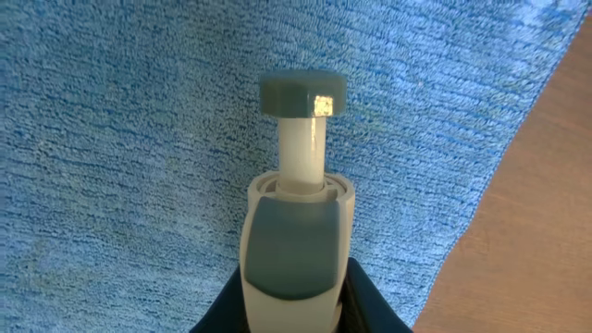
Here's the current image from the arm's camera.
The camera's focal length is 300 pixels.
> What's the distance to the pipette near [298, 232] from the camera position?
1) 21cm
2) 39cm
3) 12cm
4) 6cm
4)
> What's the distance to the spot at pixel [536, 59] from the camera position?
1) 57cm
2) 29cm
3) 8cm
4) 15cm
4)
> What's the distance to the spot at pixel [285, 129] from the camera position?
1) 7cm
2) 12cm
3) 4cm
1)
